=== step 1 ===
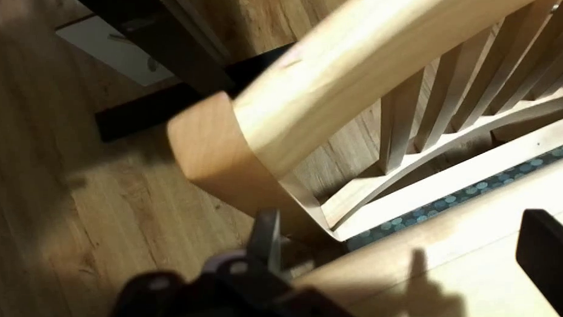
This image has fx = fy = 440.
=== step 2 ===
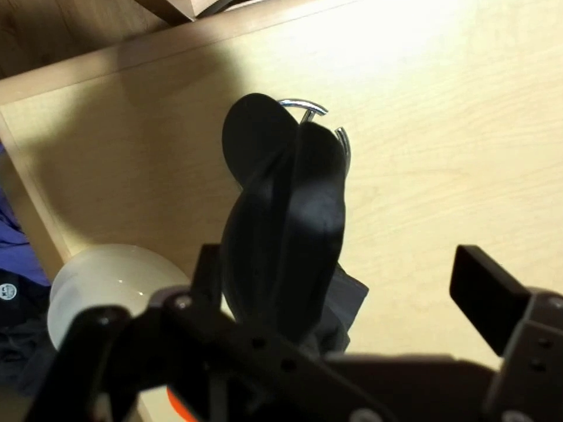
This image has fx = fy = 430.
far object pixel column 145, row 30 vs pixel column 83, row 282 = pixel column 145, row 30
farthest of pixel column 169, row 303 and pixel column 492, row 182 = pixel column 492, row 182
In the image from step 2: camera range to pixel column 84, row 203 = 50 cm
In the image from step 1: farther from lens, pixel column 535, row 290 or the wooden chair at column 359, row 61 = pixel column 535, row 290
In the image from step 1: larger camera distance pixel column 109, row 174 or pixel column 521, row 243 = pixel column 109, row 174
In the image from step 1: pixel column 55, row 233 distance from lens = 111 cm
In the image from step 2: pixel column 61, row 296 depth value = 51 cm
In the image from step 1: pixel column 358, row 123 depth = 106 cm
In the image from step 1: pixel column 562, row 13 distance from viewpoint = 28 cm
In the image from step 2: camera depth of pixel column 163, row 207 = 51 cm
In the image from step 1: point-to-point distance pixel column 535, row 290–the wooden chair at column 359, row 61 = 18 cm
